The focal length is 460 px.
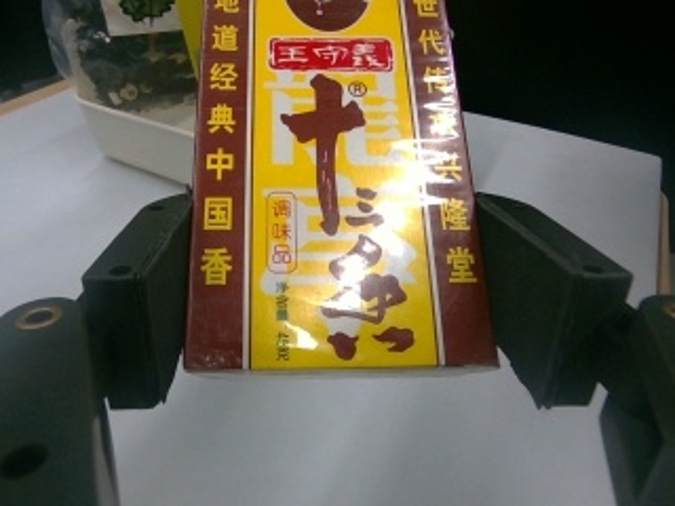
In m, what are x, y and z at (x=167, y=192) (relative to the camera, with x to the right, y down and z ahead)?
(-0.117, -0.042, 0.309)

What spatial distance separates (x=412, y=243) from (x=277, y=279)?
2.6 cm

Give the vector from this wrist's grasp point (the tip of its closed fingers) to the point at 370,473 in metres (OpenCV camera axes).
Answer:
(0.016, 0.088, 0.066)

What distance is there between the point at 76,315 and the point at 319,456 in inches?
5.34

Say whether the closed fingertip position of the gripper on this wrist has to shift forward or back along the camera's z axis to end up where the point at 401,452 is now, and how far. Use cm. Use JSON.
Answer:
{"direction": "forward", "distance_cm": 7.3}

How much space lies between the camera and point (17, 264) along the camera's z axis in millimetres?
247

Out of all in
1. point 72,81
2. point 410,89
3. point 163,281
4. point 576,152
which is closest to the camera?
point 163,281

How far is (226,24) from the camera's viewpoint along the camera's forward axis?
0.314ft

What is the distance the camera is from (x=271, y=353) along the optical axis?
0.08 meters

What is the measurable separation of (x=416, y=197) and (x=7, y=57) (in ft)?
7.03

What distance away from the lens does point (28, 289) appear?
0.763ft

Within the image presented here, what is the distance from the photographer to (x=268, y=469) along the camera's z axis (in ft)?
0.56

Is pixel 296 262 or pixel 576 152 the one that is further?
pixel 576 152

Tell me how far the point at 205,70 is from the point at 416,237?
54mm

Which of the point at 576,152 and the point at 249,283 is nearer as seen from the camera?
the point at 249,283

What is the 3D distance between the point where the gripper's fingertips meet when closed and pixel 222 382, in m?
0.12

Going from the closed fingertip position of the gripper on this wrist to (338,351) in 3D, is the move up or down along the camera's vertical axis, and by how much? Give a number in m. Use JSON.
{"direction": "down", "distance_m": 0.021}

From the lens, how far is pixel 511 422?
0.19 meters

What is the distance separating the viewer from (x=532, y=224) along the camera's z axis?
0.270ft

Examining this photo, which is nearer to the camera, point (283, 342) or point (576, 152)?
point (283, 342)

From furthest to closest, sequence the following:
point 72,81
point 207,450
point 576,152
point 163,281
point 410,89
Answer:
1. point 576,152
2. point 72,81
3. point 207,450
4. point 410,89
5. point 163,281

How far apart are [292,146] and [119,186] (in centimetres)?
26.8

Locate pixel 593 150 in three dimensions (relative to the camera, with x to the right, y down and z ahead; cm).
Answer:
(20.5, -8.2, 38.3)

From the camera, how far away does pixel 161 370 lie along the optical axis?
7.1 centimetres

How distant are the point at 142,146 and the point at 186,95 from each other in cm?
5.4

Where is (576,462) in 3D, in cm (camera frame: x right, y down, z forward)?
(9.2, 8.1, 18.3)

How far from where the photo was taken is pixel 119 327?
6.5cm
